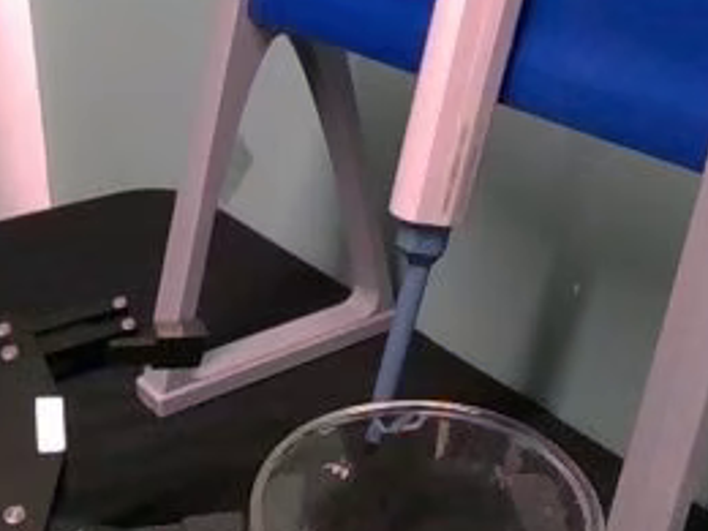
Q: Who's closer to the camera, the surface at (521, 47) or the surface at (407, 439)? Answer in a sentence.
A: Of the surface at (521, 47) and the surface at (407, 439), nearest the camera position is the surface at (407, 439).
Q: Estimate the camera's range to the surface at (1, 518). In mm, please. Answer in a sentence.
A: From the lens, the surface at (1, 518) is about 311 mm away.
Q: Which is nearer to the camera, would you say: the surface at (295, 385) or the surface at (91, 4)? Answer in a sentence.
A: Of the two, the surface at (295, 385) and the surface at (91, 4), the one nearest the camera is the surface at (295, 385).
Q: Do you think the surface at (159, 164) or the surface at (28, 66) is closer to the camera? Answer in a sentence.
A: When the surface at (159, 164) and the surface at (28, 66) are compared by distance to the camera, the closer is the surface at (159, 164).
